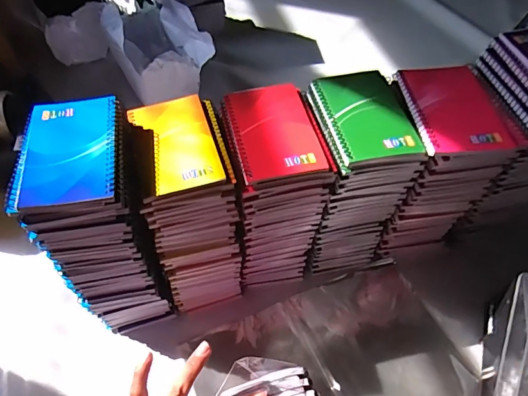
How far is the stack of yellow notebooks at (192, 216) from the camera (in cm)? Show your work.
Endpoints: (166, 101), (214, 303)
Real size ≈ 25.4 cm
Size in the image = √((214 − 166)² + (303 − 101)²) = 208 px
Focal length ≈ 400 px
Distance = focal length × real size / size in the image = 400 × 25.4 / 208 = 48.8 cm
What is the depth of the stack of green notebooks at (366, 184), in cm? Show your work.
Endpoints: (360, 72), (363, 268)
Real size ≈ 25.0 cm
Size in the image = √((363 − 360)² + (268 − 72)²) = 196 px
Distance = focal length × real size / size in the image = 400 × 25.0 / 196 = 51.0 cm
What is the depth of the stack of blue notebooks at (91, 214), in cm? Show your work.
Endpoints: (56, 102), (116, 332)
Real size ≈ 28.0 cm
Size in the image = √((116 − 56)² + (332 − 102)²) = 238 px
Distance = focal length × real size / size in the image = 400 × 28.0 / 238 = 47.1 cm
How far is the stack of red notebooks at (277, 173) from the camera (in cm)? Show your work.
Endpoints: (272, 85), (297, 279)
Real size ≈ 24.6 cm
Size in the image = √((297 − 272)² + (279 − 85)²) = 196 px
Distance = focal length × real size / size in the image = 400 × 24.6 / 196 = 50.2 cm
